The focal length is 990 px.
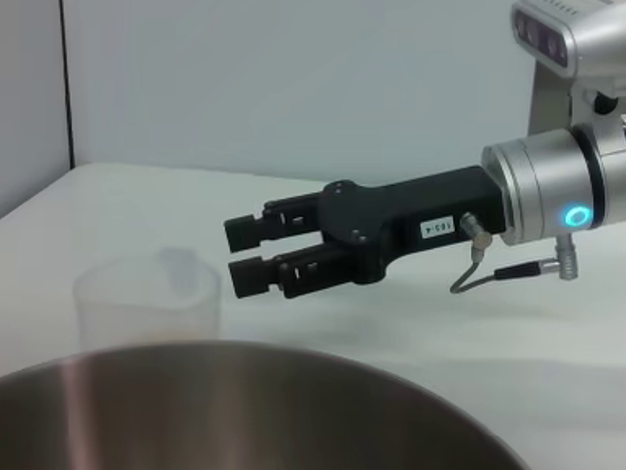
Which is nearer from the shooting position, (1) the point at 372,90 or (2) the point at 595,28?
(2) the point at 595,28

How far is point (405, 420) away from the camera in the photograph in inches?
14.63

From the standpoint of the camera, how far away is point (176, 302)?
0.49m

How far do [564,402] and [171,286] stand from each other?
21.3cm

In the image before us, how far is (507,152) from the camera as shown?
0.51 m

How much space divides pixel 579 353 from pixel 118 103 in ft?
1.53

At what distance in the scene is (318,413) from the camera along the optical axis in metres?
0.39

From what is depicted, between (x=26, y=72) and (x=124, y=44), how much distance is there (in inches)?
3.67

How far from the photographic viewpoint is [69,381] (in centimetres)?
37.2

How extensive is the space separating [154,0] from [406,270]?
32.8 centimetres

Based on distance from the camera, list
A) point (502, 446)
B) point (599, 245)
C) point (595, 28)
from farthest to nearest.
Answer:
point (599, 245), point (595, 28), point (502, 446)

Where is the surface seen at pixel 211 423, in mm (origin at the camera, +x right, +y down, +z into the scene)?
(-40, 74, 389)

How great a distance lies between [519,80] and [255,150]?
22.9 cm

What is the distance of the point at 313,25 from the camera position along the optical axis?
811 mm

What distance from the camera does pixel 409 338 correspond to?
591 millimetres

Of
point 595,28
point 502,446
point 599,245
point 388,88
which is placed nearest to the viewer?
point 502,446

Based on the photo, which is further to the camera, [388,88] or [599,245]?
[388,88]

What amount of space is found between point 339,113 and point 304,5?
0.311ft

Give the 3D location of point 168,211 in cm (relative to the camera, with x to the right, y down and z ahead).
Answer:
(-11.4, -1.9, 78.3)

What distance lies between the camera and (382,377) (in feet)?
1.25

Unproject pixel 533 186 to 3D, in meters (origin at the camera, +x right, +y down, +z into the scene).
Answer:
(0.108, -0.024, 0.495)

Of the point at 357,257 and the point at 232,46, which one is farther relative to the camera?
the point at 232,46

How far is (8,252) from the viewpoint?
0.70 m
